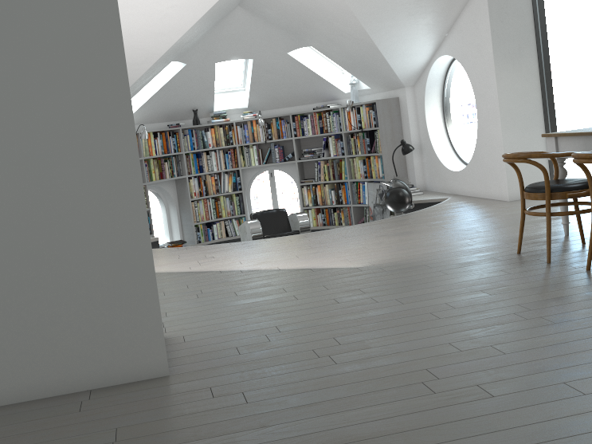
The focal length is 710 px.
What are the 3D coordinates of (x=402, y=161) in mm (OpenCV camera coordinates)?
(1539, -879, 10278)

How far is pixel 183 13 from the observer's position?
278 inches

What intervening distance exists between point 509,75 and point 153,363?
5841mm

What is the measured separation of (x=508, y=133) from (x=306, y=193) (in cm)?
429

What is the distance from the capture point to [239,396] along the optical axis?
9.76ft

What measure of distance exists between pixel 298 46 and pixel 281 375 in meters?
7.60

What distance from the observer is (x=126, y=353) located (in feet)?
10.8

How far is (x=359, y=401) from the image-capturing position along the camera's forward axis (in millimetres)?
2789

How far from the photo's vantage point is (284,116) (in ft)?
38.5

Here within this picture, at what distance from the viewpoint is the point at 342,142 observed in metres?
11.1

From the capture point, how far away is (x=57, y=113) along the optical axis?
10.2ft

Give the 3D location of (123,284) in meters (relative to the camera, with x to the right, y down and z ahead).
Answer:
(-0.80, 0.29, 3.26)

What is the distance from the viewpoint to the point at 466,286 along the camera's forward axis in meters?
4.37

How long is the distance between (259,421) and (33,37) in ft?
6.27

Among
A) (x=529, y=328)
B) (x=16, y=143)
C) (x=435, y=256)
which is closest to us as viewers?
(x=16, y=143)

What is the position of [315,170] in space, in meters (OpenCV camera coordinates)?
(0.31, -0.85, 11.72)

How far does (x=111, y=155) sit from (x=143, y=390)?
1.07m

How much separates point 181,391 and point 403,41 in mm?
6505

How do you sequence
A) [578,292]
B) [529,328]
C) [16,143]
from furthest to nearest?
[578,292] > [529,328] > [16,143]

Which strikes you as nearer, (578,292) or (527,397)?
(527,397)

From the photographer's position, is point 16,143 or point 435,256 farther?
point 435,256

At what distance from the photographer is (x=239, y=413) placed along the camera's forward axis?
9.18 ft

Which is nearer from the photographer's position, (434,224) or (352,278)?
(352,278)
